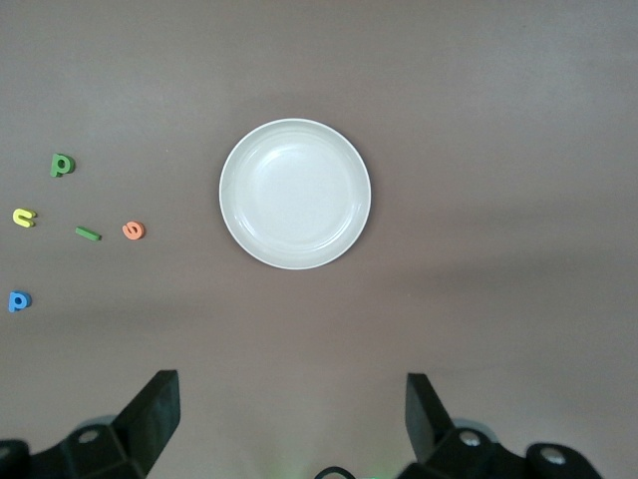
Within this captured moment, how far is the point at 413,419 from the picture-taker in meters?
0.136

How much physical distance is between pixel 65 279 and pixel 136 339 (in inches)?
5.30

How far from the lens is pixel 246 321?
571 millimetres

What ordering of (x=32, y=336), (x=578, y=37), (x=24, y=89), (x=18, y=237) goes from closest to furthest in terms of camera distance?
(x=578, y=37), (x=24, y=89), (x=18, y=237), (x=32, y=336)

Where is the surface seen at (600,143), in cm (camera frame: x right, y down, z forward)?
(36.2, -12.7, 49.5)

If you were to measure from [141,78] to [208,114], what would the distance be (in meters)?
0.096

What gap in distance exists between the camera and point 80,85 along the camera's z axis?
1.626 ft

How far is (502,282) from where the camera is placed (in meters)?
0.543

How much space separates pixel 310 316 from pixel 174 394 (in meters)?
0.423

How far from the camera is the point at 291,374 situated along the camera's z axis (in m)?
0.588

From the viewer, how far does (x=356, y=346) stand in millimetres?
573

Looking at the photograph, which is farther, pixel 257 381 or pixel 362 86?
pixel 257 381

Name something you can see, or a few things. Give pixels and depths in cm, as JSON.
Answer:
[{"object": "beige plate", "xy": [295, 194], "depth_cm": 52.0}]

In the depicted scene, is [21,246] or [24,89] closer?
[24,89]

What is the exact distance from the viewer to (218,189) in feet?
1.727

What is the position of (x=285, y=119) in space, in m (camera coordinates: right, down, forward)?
(-0.047, -0.158, 0.501)

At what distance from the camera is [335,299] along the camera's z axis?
55.7cm

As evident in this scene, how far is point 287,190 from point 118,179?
0.234 m
